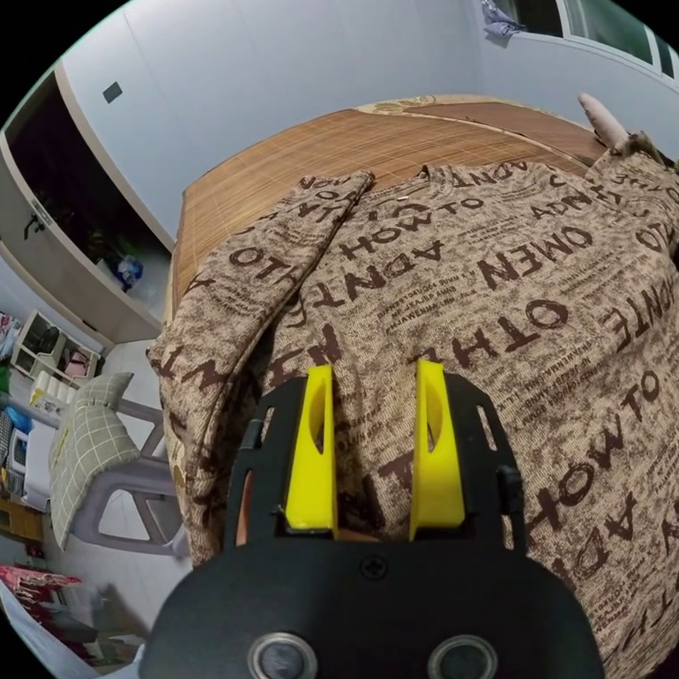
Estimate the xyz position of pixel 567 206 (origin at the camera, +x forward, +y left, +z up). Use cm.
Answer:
(22.4, -30.1, 20.1)

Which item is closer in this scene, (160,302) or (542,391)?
(542,391)

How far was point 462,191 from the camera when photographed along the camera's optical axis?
302 mm

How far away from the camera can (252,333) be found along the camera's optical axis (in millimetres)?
213

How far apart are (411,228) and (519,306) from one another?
15.8 cm

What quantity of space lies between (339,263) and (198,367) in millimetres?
180

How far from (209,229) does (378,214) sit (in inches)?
14.78

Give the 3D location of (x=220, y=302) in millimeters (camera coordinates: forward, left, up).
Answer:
(228, 114, 37)

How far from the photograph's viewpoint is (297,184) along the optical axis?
1.458 ft

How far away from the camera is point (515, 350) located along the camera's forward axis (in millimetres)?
167

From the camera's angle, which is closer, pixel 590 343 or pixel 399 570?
pixel 399 570

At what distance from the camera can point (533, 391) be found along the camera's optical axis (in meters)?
0.146

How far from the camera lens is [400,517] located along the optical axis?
0.130 meters

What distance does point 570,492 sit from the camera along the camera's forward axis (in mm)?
99

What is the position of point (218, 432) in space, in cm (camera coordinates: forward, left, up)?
(16.9, 9.4, -6.7)

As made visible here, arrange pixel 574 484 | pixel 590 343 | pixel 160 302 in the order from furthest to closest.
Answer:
pixel 160 302
pixel 590 343
pixel 574 484

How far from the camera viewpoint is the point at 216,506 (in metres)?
0.153

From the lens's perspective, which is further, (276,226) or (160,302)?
(160,302)

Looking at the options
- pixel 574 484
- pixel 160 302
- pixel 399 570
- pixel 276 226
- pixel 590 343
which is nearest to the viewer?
pixel 399 570

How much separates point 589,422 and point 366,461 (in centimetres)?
17.6

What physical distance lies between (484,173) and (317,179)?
0.965 ft

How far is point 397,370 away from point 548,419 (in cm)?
12.4

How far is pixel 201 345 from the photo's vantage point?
0.198 meters
